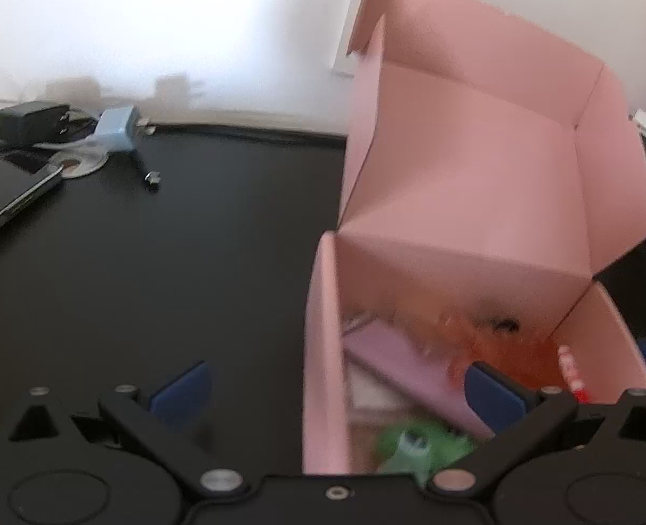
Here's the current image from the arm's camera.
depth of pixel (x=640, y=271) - 0.38 metres
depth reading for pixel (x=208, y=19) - 0.33 metres
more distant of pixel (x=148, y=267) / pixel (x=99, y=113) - pixel (x=99, y=113)
